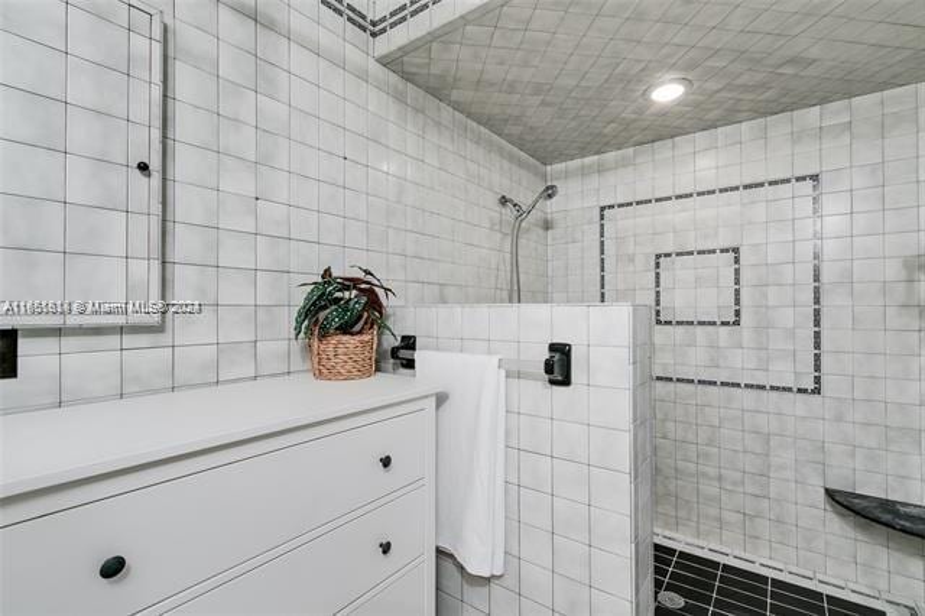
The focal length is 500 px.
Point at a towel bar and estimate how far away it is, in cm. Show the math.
Position in the image: (548, 372)
Edge pixels: (389, 352), (571, 368)
Size in pixels = sqrt((571 - 389)**2 + (368 - 352)**2) = 183 px
Real size ~ 52.1 cm
Depth = focal length * real size / size in pixels = 500 * 52.1 / 183 = 142.3 cm
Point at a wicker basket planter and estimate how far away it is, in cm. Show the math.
Position in the image: (344, 354)
Edge pixels: (311, 357), (375, 352)
Size in pixels = sqrt((375 - 311)**2 + (357 - 352)**2) = 64 px
Real size ~ 19.4 cm
Depth = focal length * real size / size in pixels = 500 * 19.4 / 64 = 151.6 cm
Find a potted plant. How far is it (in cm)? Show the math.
Position in the image: (343, 324)
Edge pixels: (336, 379), (354, 266)
Size in pixels = sqrt((354 - 336)**2 + (379 - 266)**2) = 114 px
Real size ~ 35.1 cm
Depth = focal length * real size / size in pixels = 500 * 35.1 / 114 = 153.9 cm
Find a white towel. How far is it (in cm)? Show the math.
Position in the image: (470, 456)
Edge pixels: (461, 354), (479, 574)
Size in pixels = sqrt((479 - 461)**2 + (574 - 354)**2) = 221 px
Real size ~ 68.5 cm
Depth = focal length * real size / size in pixels = 500 * 68.5 / 221 = 155.0 cm
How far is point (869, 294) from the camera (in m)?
2.11
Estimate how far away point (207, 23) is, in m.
1.42
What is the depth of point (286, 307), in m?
1.60
